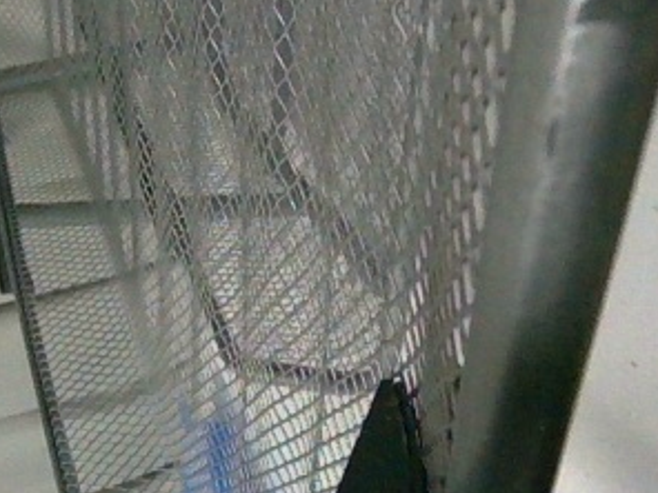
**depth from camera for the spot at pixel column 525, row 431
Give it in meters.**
0.064

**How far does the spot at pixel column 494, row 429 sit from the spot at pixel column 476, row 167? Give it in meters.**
0.021

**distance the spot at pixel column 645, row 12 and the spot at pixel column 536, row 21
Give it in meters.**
0.006

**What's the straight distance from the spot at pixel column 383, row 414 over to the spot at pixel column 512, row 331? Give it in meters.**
0.031

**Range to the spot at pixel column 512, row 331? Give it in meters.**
0.061

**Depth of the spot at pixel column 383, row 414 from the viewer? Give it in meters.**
0.090

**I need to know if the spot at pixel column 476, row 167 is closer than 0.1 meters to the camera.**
Yep.

